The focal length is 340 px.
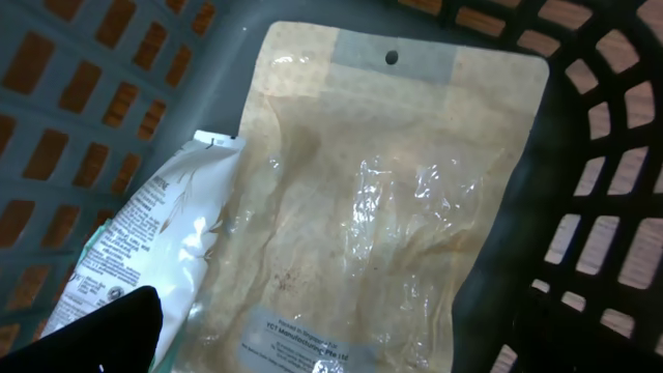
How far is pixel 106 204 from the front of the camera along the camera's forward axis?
0.20 m

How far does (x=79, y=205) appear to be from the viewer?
0.18 metres

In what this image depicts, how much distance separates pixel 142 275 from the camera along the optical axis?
17.2 centimetres

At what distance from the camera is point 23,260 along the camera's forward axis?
165mm

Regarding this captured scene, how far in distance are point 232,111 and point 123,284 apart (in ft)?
0.41

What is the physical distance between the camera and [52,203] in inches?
6.62

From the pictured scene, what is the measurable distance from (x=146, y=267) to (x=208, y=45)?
5.60 inches

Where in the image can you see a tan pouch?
(382, 207)

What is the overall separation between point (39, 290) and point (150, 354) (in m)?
0.14

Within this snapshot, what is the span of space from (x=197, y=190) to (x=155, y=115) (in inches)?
2.43

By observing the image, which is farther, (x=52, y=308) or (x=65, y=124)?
(x=52, y=308)

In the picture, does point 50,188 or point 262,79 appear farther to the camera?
point 262,79

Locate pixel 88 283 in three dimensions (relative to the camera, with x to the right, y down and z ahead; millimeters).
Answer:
(-128, 50, 174)

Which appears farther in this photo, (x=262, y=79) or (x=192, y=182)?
(x=262, y=79)

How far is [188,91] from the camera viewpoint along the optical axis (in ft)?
0.71

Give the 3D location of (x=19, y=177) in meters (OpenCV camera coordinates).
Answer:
(-0.141, -0.005, 0.150)

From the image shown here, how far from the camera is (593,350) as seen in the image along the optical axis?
65 mm

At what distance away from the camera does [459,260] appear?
193mm
